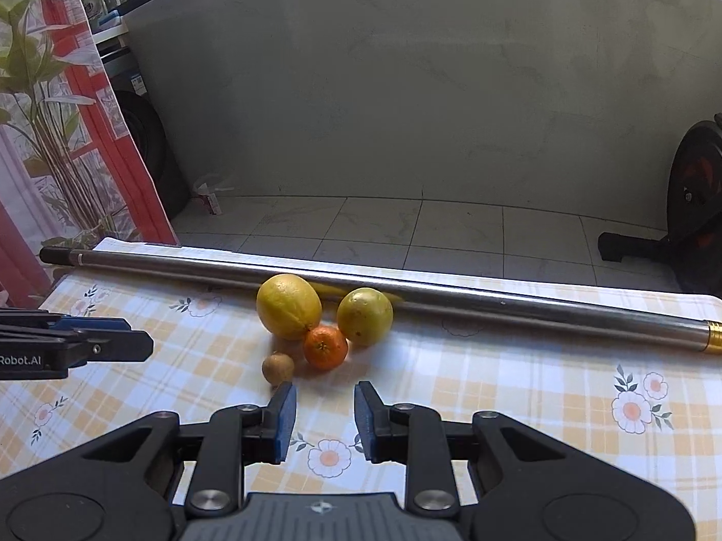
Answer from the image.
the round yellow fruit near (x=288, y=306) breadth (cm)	5.2
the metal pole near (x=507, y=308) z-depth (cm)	29.2
